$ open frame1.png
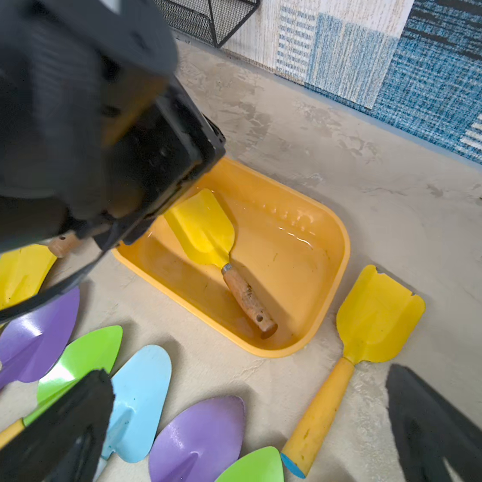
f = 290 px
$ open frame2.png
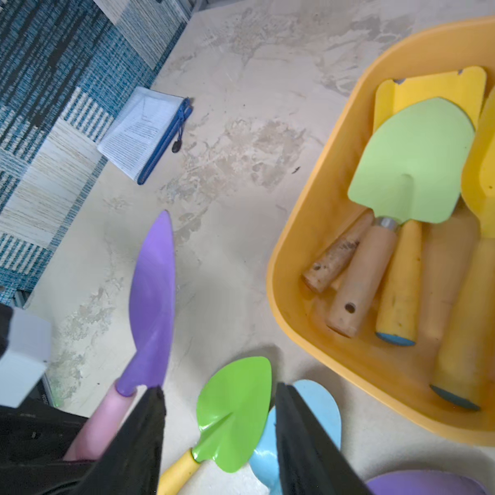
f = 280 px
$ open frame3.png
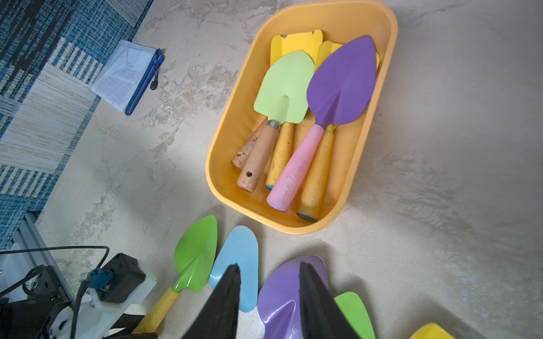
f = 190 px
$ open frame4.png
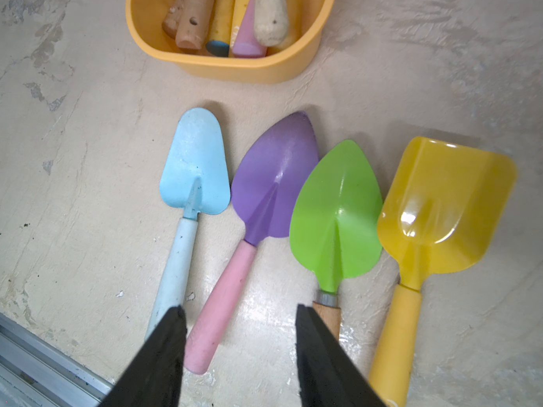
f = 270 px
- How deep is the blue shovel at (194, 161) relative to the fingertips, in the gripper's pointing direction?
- 17.5 cm
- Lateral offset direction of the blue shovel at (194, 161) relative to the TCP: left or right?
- Left
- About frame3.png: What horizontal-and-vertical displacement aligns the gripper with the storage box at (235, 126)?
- Left: 4.5 cm and up: 2.0 cm
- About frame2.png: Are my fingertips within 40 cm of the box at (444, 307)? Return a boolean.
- True
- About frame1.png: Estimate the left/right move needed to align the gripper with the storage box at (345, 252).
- Right: 10.3 cm
